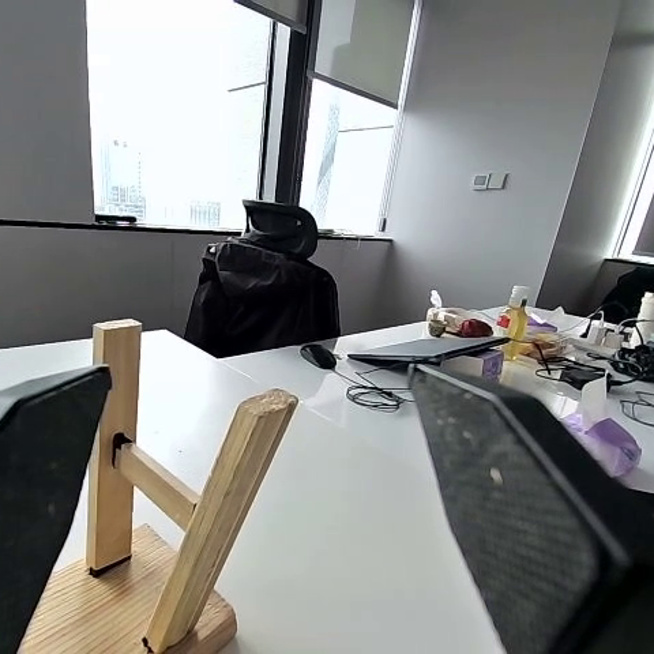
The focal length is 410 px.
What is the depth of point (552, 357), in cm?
110.1
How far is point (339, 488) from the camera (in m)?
0.533
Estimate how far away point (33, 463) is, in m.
0.072
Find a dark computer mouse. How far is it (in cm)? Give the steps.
Pixel: (314, 353)
Opposite edges: (302, 347), (335, 364)
Span in the image = sqrt((335 - 302)**2 + (364 - 347)**2) = 37 px
True span ~ 9.0 cm
Depth = focal length * true span / span in the image = 410 * 9.0 / 37 = 99.7 cm
